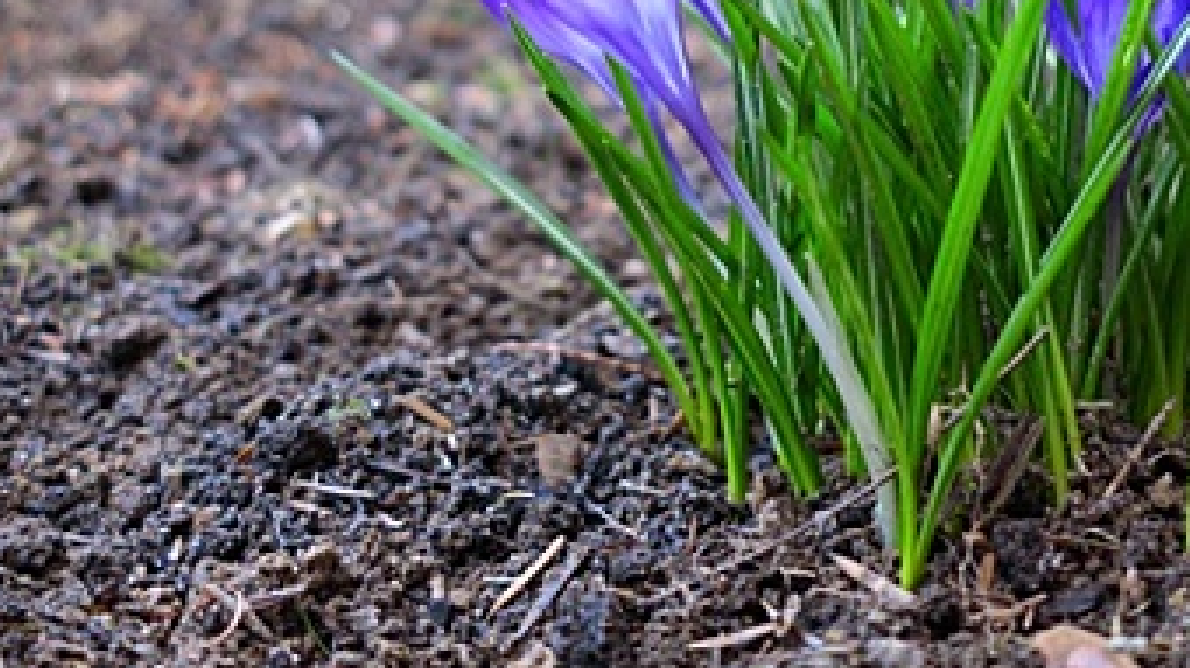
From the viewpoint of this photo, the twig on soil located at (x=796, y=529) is 50 centimeters away.
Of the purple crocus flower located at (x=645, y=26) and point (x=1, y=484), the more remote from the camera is point (x=1, y=484).
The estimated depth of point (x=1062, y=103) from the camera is 50 centimeters.
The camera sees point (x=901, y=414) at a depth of 49 centimeters.
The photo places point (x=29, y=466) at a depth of 56 centimeters.
